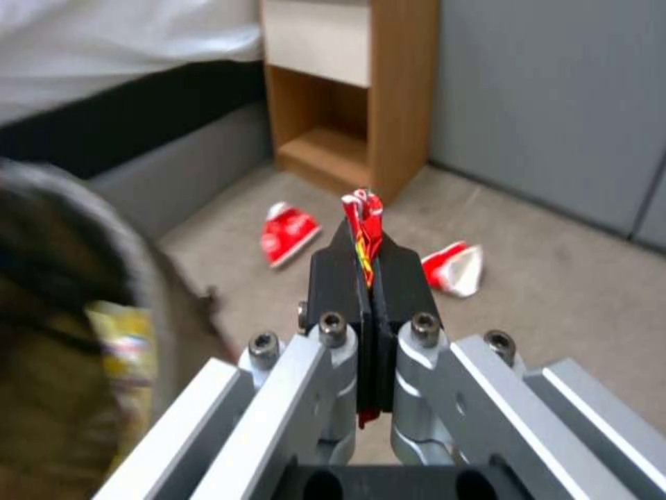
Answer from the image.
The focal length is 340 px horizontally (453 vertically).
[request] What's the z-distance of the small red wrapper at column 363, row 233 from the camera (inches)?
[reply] 4.9 in.
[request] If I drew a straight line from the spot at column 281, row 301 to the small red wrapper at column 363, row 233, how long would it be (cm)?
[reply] 67.2 cm.
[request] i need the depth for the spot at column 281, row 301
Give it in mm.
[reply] 776 mm.
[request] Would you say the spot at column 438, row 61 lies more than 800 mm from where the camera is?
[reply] Yes.
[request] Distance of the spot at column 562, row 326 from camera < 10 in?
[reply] No.
